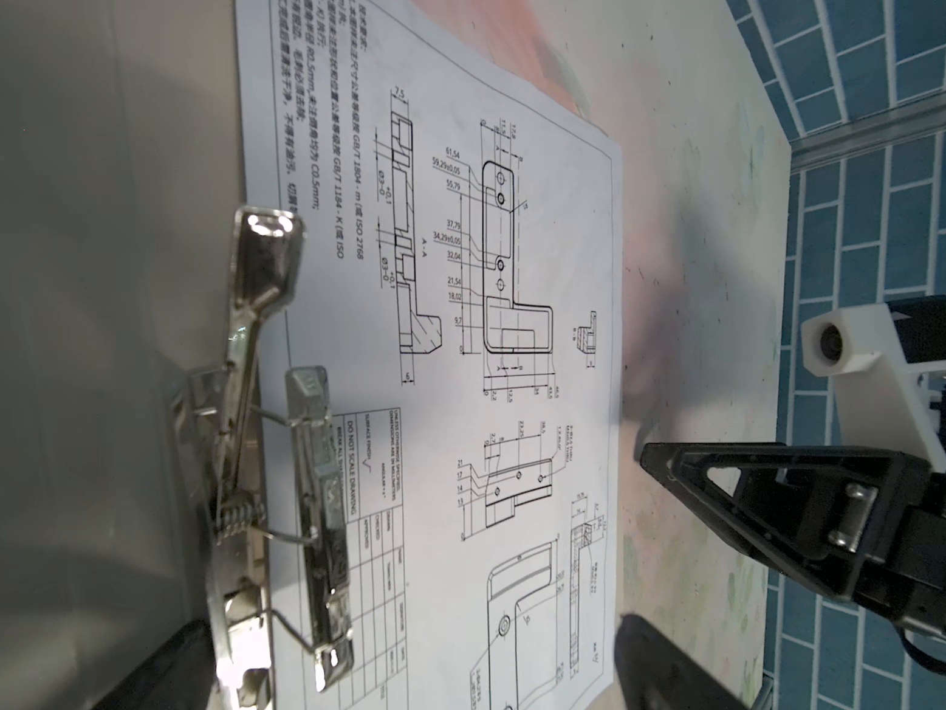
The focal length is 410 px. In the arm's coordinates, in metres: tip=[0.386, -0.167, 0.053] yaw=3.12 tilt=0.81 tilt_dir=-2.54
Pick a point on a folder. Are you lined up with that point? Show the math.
Folder: at (97, 284)
Where the gripper would land if lowered straight down: (335, 579)
Offset right in the image ≈ -0.054 m
Offset up in the image ≈ 0.073 m
Image right, in the arm's axes = (cos(yaw), sin(yaw)) = (cos(3.12), sin(3.12)) = (-1.000, 0.022)
Image up, in the arm's axes = (-sin(yaw), cos(yaw)) = (-0.022, -1.000)
Move = offset right × image right + offset up × image up = -0.054 × (-1.000, 0.022) + 0.073 × (-0.022, -1.000) = (0.052, -0.074) m
Goal = tip + move = (0.386, -0.167) + (0.052, -0.074) = (0.438, -0.241) m
Length of the move = √(0.052² + (-0.074)²) = 0.090 m
Lined up (within 0.02 m)? 0.090 ≥ 0.02, so no
